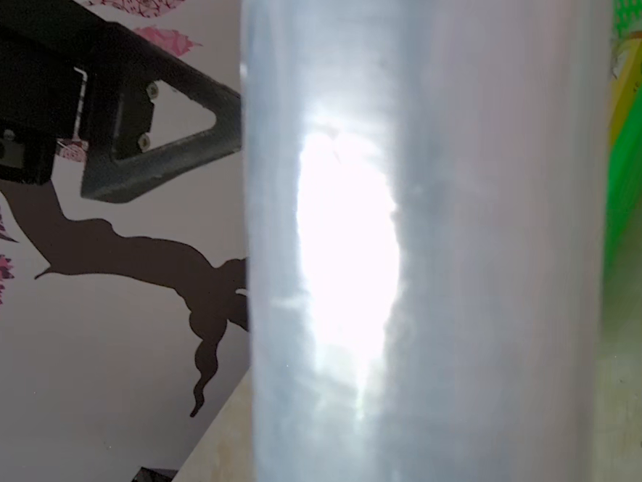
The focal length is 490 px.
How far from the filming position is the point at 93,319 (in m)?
0.589

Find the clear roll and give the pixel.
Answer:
(413, 284)

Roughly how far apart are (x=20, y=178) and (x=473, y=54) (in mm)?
209

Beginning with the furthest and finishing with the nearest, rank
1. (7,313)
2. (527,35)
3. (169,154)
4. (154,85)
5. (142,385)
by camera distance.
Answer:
1. (142,385)
2. (7,313)
3. (154,85)
4. (169,154)
5. (527,35)

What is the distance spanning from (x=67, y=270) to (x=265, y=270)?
1.851 feet

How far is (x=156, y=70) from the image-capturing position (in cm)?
20.9

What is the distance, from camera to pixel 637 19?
1.248 feet

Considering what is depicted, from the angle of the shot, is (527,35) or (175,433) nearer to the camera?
(527,35)

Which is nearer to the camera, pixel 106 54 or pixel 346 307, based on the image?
pixel 346 307

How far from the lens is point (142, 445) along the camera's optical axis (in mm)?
641

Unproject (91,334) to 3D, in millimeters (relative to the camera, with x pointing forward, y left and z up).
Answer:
(591, 242, -96)

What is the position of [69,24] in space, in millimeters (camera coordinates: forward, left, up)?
(208, 92, 76)

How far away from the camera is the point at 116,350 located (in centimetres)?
60.6

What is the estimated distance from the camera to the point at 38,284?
0.561 metres

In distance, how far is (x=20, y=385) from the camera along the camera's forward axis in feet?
1.881

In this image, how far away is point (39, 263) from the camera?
0.557 metres

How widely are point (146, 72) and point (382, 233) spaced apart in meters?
0.184

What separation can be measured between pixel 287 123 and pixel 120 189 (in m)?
0.168
